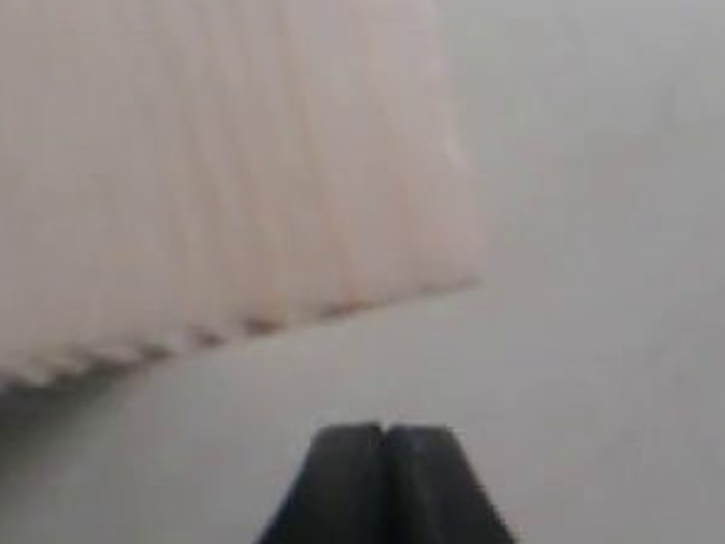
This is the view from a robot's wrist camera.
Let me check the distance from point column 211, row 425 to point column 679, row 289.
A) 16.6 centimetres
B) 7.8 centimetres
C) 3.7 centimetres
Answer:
B
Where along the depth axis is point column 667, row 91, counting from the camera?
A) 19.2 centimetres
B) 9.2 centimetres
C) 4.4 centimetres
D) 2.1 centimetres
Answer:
A
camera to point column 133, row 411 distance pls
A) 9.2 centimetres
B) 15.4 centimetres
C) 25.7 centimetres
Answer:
B
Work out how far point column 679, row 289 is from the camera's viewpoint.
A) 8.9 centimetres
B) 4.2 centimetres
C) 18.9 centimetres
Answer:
C
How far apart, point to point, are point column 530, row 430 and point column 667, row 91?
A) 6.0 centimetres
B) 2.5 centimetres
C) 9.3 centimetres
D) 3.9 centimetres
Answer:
A
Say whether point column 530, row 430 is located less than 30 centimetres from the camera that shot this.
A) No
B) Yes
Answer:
B
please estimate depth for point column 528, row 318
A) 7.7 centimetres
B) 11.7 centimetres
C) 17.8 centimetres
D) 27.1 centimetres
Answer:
C
